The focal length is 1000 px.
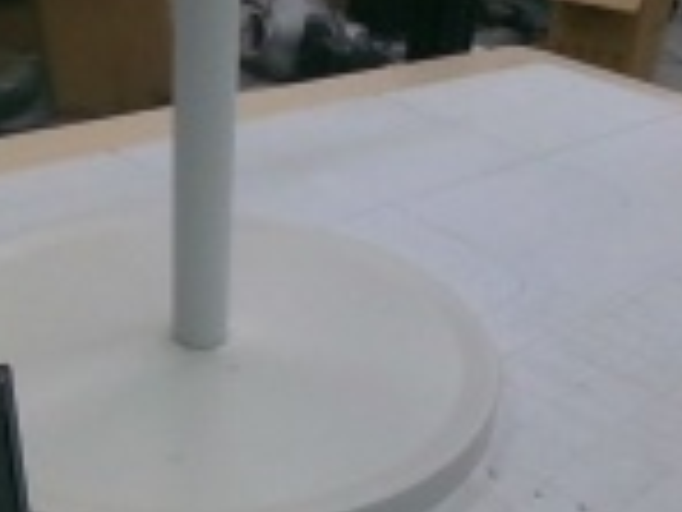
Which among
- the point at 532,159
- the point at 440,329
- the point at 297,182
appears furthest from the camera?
the point at 532,159

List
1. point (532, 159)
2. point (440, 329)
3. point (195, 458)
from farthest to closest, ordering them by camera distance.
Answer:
point (532, 159)
point (440, 329)
point (195, 458)

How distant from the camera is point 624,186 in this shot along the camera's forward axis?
56.9 cm

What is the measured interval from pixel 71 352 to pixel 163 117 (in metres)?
0.28

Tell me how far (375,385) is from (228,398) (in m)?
0.05

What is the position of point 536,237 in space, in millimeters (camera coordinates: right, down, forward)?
(97, -8, 491)

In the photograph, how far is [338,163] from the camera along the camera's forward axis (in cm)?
55.8

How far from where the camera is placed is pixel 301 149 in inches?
22.55

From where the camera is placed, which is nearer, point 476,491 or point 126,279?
point 476,491

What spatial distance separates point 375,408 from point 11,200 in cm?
23.3

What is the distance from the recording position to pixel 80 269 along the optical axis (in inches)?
15.30

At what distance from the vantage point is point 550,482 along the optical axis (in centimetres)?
31.0

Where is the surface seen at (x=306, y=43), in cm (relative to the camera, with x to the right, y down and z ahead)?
(-8.3, -53.9, 265.5)

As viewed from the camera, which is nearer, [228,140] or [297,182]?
[228,140]

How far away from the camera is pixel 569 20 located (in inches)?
124.06

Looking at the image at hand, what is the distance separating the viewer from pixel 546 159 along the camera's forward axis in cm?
59.9

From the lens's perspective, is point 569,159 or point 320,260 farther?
point 569,159

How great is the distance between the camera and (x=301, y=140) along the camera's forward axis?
589 millimetres

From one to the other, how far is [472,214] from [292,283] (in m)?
0.15

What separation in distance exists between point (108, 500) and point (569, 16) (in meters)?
3.09

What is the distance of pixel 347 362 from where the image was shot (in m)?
0.35

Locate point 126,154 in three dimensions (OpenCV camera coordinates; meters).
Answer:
(-0.111, -0.052, 0.541)
